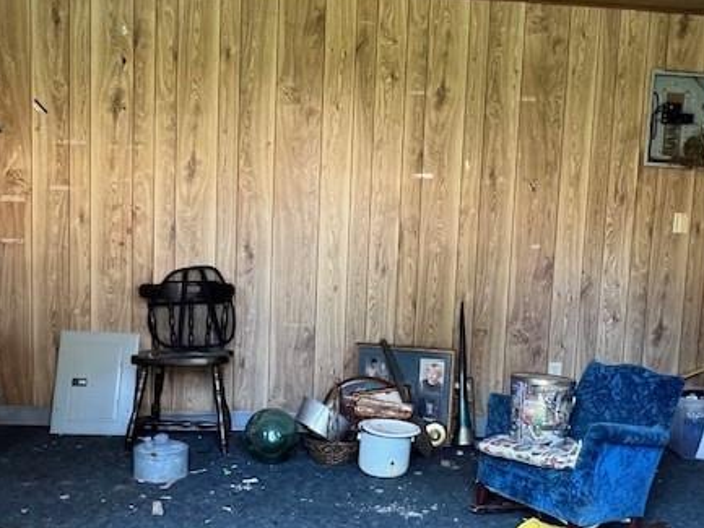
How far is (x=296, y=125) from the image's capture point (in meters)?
3.94

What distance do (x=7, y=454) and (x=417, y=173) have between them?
2.53 m

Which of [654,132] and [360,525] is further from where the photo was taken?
[654,132]

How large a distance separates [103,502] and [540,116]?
116 inches

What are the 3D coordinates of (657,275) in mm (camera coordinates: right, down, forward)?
(1766, 68, 4155)

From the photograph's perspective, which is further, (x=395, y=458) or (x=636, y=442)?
(x=395, y=458)

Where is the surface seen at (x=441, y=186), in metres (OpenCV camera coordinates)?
(0.50, -0.43, 4.02)

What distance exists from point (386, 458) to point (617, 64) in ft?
8.28

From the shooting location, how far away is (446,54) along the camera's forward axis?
3977 millimetres

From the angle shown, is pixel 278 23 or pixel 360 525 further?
pixel 278 23

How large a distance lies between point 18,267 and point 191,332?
3.22ft

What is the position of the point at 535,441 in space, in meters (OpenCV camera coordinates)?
(0.74, 0.71, 2.86)

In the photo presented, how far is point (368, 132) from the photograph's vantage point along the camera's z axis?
13.0 feet

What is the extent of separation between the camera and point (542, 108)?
13.3 feet

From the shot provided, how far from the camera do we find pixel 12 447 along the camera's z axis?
3570 millimetres

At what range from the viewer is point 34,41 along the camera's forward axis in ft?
12.6

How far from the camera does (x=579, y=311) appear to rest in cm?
413

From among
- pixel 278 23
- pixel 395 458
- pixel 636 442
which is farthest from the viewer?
pixel 278 23

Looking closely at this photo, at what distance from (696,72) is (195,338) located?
3161 mm

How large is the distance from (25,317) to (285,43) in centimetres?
203

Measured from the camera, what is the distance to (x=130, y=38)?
12.6 feet

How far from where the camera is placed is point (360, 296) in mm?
4027

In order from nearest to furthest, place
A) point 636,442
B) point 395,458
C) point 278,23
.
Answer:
point 636,442
point 395,458
point 278,23
